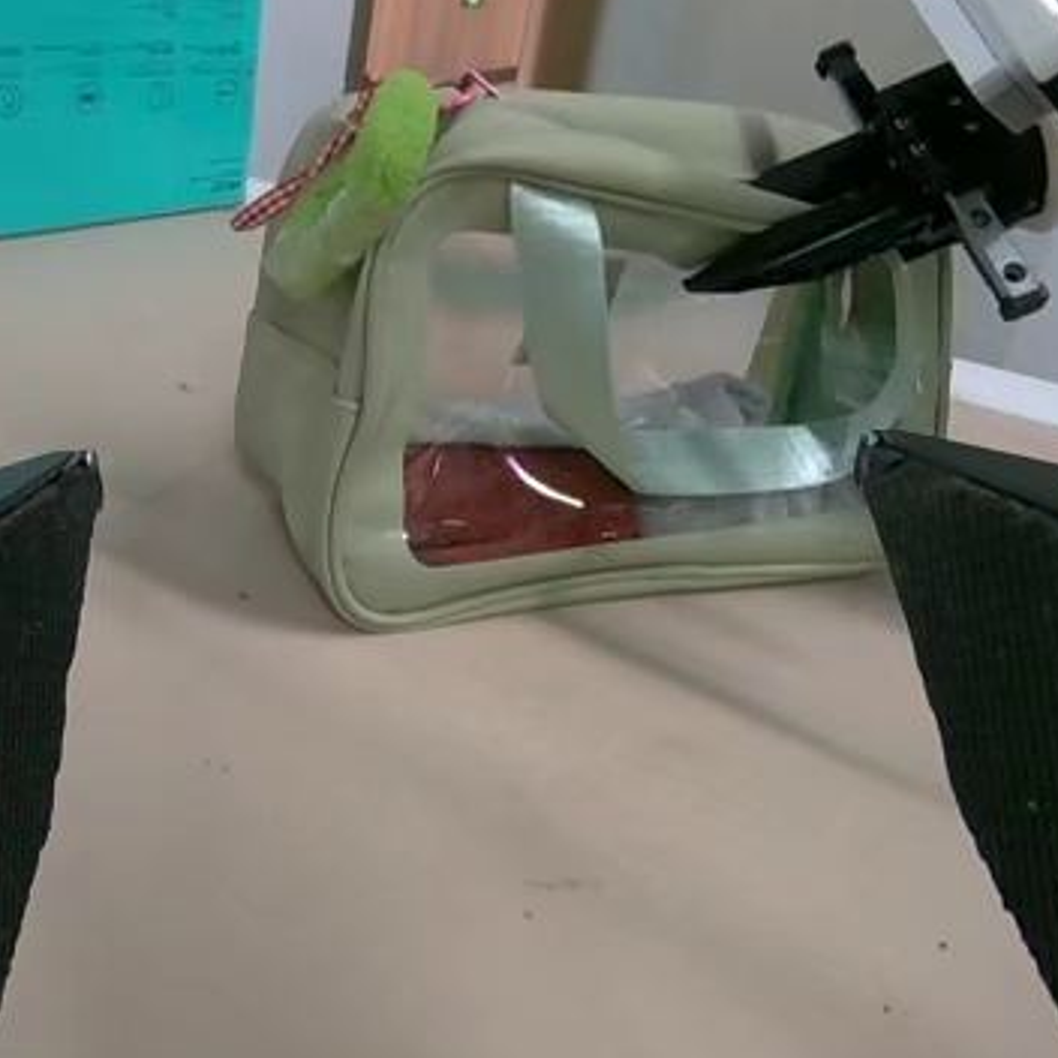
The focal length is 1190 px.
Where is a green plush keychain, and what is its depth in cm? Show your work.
Pixel: (356, 199)
Endpoints: (289, 290), (431, 88)
Span in the image = sqrt((431 - 289)^2 + (290 - 88)^2) = 247 px
Physical span ≈ 7.3 cm
Depth = focal length * physical span / span in the image = 1190 * 7.3 / 247 = 35.2 cm
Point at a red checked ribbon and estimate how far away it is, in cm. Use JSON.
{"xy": [470, 88], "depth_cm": 35.8}
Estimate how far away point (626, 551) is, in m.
0.40
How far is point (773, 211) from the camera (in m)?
0.38
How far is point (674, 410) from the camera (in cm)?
41.8
